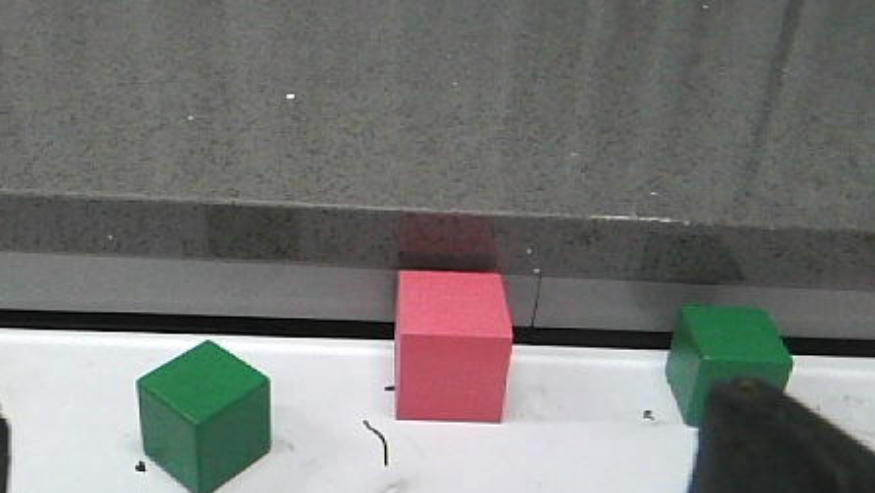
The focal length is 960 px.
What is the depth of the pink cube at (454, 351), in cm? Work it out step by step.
Actual span ≈ 8.0 cm
Edge pixels: (454, 273), (454, 419)
Apparent span = 419 - 273 = 146 px
Distance from the camera = focal length * actual span / apparent span = 960 * 8.0 / 146 = 52.6 cm
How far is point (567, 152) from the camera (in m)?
0.62
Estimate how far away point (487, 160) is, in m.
0.60
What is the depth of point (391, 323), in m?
0.59
